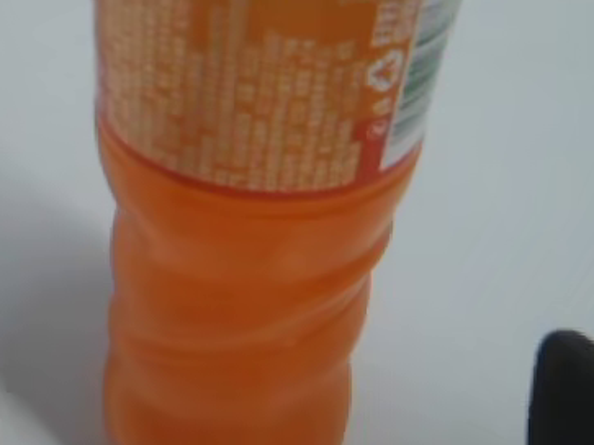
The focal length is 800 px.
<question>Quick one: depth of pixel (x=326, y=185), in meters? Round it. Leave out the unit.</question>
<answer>0.12</answer>
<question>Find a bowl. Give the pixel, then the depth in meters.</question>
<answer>can't see any bowl</answer>
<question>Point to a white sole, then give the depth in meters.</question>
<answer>not in the image</answer>
